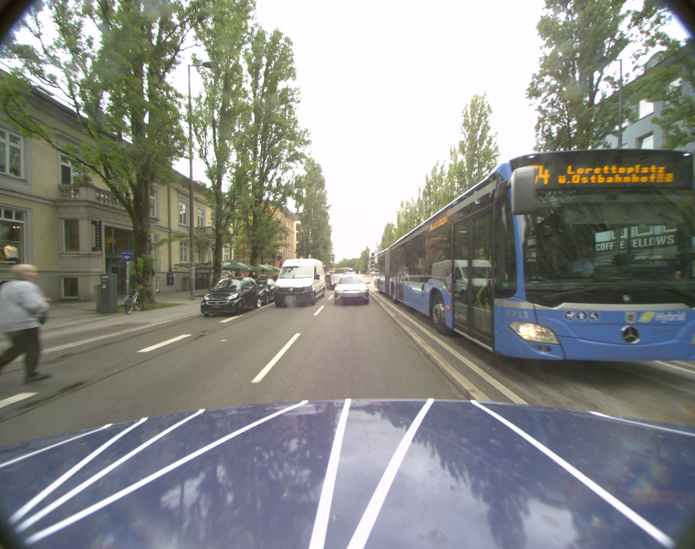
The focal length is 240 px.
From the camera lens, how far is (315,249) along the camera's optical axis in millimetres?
57262

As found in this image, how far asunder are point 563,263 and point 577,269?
0.25 m

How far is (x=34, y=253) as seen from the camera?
1254 cm

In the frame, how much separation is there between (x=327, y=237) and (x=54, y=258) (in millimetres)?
42539

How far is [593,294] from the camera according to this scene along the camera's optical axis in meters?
3.13

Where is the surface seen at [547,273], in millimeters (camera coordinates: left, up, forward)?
(-3768, 77, 4621)

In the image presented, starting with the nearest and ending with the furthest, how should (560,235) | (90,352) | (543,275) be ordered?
1. (560,235)
2. (543,275)
3. (90,352)

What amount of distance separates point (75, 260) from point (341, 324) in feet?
53.4

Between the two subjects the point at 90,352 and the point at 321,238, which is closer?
the point at 90,352

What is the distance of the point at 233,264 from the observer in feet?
70.1

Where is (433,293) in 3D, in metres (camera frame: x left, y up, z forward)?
(-1.97, -0.37, 5.65)

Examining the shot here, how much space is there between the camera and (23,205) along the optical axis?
39.9 ft

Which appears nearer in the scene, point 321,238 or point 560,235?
point 560,235

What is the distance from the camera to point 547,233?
3.44m

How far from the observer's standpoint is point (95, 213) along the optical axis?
13.9 metres

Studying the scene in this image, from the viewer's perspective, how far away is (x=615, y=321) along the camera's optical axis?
304cm

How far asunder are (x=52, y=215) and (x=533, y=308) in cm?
2148

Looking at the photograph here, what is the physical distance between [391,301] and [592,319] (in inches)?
355

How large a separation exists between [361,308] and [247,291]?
5.18m

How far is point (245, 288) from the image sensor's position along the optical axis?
1121 centimetres

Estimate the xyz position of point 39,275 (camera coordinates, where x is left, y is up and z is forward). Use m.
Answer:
(16.08, 0.11, 12.66)

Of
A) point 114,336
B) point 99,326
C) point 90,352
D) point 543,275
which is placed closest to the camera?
point 543,275

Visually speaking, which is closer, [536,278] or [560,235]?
[560,235]
